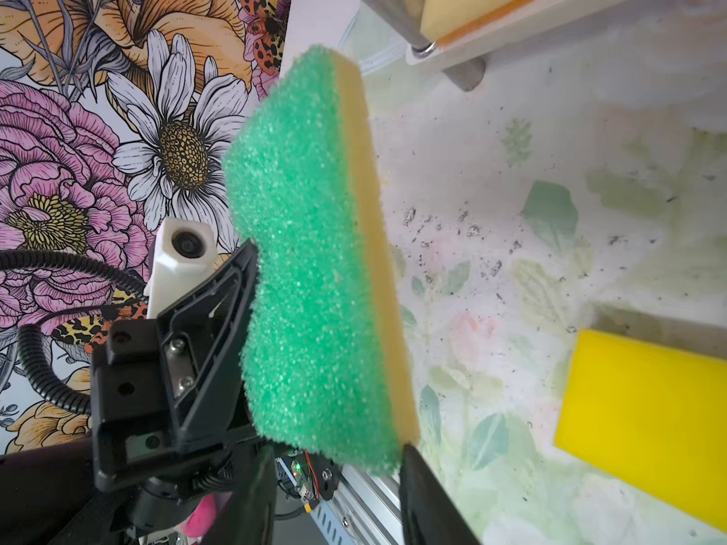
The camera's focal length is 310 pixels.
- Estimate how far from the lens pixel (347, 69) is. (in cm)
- Roughly 9.0 centimeters
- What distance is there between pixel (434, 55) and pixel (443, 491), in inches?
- Roughly 9.8 inches
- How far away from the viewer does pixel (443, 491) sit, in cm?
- Roughly 7.4 centimeters
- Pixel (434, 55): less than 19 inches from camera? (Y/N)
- Y
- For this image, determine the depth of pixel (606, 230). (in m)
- Roughly 0.209 meters
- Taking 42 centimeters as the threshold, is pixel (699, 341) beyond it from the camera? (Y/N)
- N
